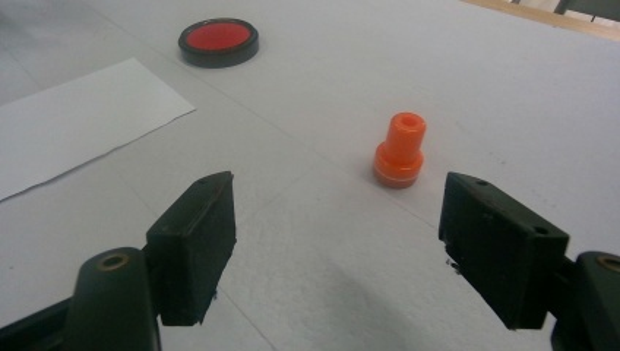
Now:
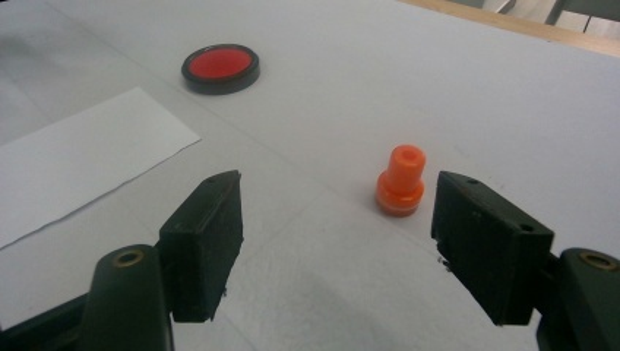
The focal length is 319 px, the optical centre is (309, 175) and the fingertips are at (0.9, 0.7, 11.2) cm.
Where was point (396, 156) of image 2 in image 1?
[396, 123]
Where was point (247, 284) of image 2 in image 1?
[238, 250]
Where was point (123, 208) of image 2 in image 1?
[113, 173]
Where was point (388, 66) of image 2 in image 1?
[390, 44]
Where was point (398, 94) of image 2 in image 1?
[399, 71]
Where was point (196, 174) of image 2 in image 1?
[190, 143]
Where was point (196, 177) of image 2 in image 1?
[190, 146]
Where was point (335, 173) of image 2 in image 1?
[332, 144]
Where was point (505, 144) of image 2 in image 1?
[507, 121]
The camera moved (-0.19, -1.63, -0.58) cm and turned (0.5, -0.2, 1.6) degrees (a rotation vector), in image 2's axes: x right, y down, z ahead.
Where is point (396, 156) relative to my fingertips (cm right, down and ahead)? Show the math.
In image 1: (396, 123)
Lens distortion: small
Without the rotation = (396, 123) rotated by (-0.5, 0.2, -1.6) degrees = (396, 123)
Disparity in y = 123 - 156 = -33 px
Pixels from centre = 123 - 175 = -52 px
Depth = (focal length · move down - pixels from centre · move ahead) / disparity = (319 · (-1.63) - (-52) · (-0.58)) / (-33) = (-519.97 - 30.16) / (-33) = -550.13 / (-33) = 16.7 cm
Right of the camera = (x - centre x) · depth / focal length = (396 - 309) · 16.7 / 319 = 4.6 cm
Down from the camera = (y - centre y) · depth / focal length = (156 - 175) · 16.7 / 319 = -1.0 cm
Offset = (right, down, depth) - fingertips = (4.6, -1.0, 16.7) - (0.9, 0.7, 11.2) = (3.7, -1.7, 5.5) cm
Would closing now pinch that exact spot? no
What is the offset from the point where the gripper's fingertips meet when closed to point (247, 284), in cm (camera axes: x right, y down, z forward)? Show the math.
In image 1: (238, 250)
Lens distortion: small
Without the rotation = (238, 250) rotated by (-0.5, 0.2, -1.6) degrees = (241, 255)
Disparity in y = 255 - 284 = -29 px
Pixels from centre = 255 - 175 = 80 px
Depth = (focal length · move down - pixels from centre · move ahead) / disparity = (319 · (-1.63) - 80 · (-0.58)) / (-29) = (-519.97 - (-46.4)) / (-29) = -473.57 / (-29) = 16.3 cm
Right of the camera = (x - centre x) · depth / focal length = (247 - 309) · 16.3 / 319 = -3.2 cm
Down from the camera = (y - centre y) · depth / focal length = (284 - 175) · 16.3 / 319 = 5.6 cm
Offset = (right, down, depth) - fingertips = (-3.2, 5.6, 16.3) - (0.9, 0.7, 11.2) = (-4.1, 4.9, 5.1) cm
Would closing now pinch that exact spot? no
